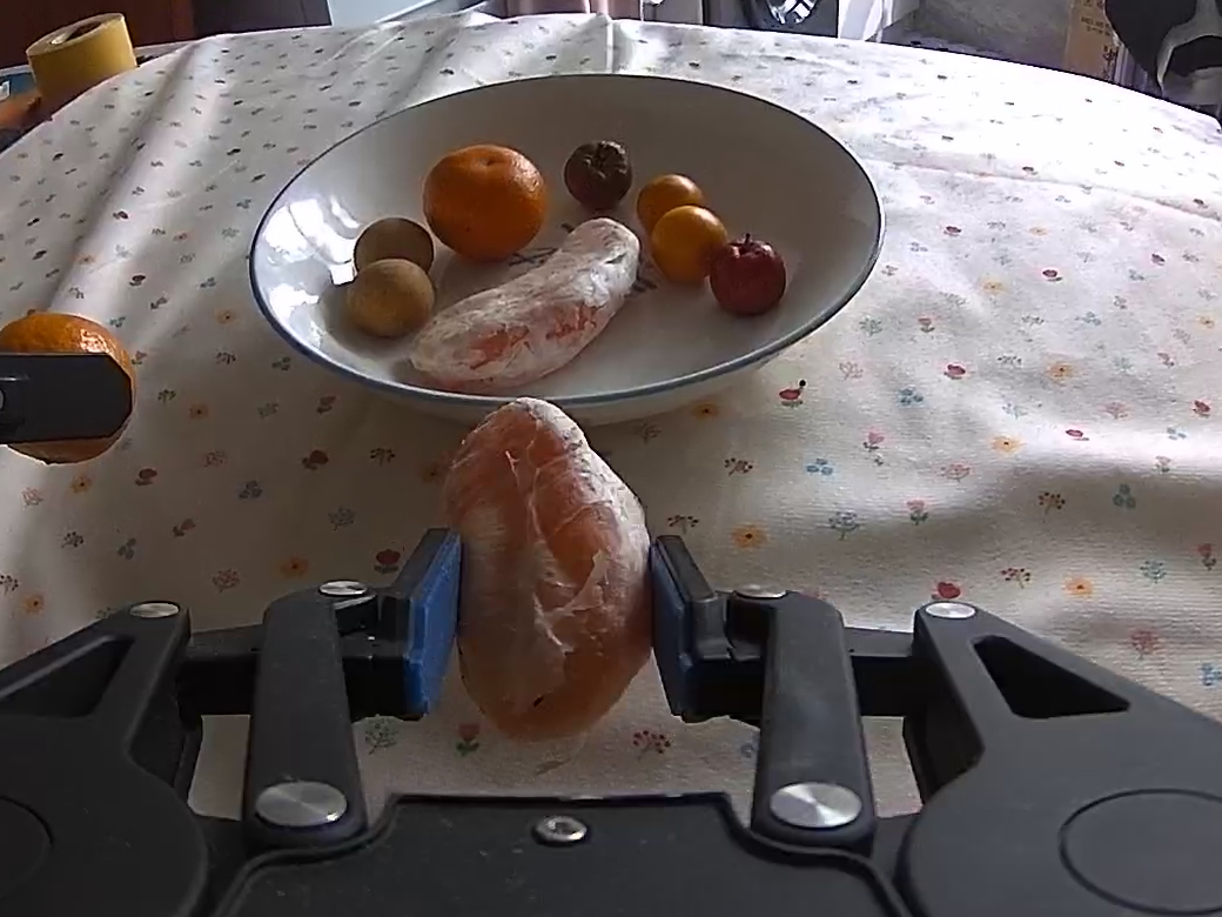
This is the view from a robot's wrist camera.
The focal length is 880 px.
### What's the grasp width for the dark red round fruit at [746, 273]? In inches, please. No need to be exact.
~1 inch

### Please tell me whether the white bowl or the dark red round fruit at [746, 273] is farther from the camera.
the white bowl

